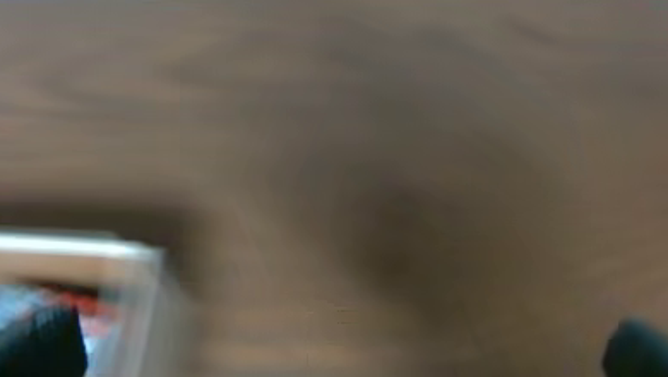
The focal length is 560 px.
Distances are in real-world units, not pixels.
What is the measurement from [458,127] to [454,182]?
49mm

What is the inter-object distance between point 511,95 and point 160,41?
0.973 feet

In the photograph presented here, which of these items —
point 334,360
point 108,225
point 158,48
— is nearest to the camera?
point 334,360

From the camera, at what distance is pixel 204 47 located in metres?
0.463

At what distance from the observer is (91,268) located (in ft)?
1.028

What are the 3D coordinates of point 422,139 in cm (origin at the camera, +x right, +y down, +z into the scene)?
(6.8, -3.8, 42.8)

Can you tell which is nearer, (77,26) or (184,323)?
(184,323)

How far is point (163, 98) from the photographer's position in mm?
439

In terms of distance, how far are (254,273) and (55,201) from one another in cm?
15.5

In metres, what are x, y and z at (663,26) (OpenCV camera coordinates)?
(0.296, -0.146, 0.485)

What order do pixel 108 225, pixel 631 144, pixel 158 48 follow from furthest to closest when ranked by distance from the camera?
1. pixel 158 48
2. pixel 631 144
3. pixel 108 225

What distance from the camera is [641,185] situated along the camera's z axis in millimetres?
414

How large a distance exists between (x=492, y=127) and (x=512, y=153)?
0.086 ft

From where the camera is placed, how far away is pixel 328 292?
374 mm

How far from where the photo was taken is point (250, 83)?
1.469 feet

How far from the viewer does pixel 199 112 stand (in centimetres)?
43.4

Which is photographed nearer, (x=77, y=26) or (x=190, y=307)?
(x=190, y=307)

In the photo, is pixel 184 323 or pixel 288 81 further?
pixel 288 81

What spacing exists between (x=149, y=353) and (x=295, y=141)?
18.6cm

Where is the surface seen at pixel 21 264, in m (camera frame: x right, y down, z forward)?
(-0.178, 0.043, 0.320)

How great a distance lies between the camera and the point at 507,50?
0.469 metres

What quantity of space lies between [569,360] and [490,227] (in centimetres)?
9.9

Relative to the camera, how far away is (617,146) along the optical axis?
42.9 cm
